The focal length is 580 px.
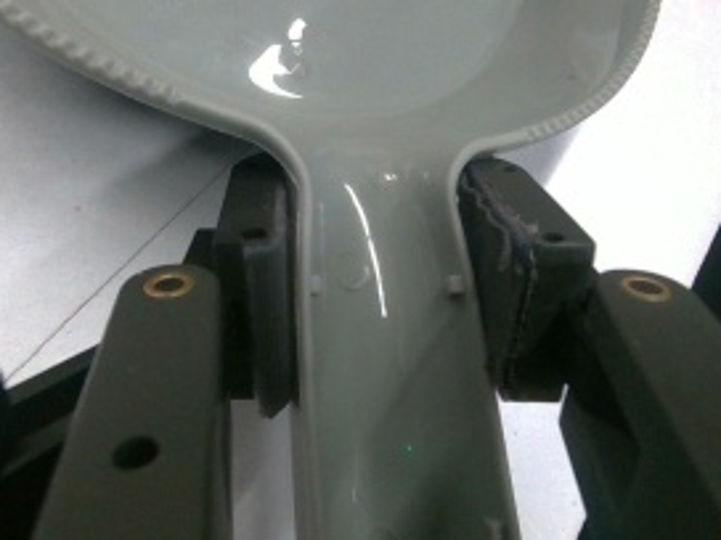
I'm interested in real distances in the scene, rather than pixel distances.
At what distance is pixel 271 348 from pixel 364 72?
6.6 cm

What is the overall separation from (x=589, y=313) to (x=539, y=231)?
1.3 centimetres

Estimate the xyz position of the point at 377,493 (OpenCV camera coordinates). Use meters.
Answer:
(0.002, 0.029, 0.075)

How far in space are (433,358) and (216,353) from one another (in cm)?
3.3

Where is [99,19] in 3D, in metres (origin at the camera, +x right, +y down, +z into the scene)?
(-0.047, -0.045, 0.100)

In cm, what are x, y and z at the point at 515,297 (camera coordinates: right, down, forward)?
(2.1, 0.4, 8.0)

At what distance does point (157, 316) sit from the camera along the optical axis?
2.76 inches

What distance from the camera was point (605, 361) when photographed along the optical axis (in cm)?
7.3

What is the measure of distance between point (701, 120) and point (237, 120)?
0.15 m

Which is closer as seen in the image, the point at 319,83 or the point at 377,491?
the point at 377,491

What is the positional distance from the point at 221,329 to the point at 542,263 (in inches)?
1.66

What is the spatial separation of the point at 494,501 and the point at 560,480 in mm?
63

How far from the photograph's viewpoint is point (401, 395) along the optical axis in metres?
0.08

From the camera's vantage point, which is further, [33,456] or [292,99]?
[292,99]

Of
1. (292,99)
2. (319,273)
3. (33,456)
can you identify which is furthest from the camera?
(292,99)

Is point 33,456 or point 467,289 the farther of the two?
point 467,289

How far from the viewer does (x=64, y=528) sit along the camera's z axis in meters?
0.04

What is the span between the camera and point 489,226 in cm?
8.8

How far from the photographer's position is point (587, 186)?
15.0cm

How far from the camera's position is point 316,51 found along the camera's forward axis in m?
0.12

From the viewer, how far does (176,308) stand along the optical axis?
0.235ft

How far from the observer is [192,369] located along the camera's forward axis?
0.205 ft

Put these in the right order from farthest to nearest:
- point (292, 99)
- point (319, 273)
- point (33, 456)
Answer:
point (292, 99), point (319, 273), point (33, 456)
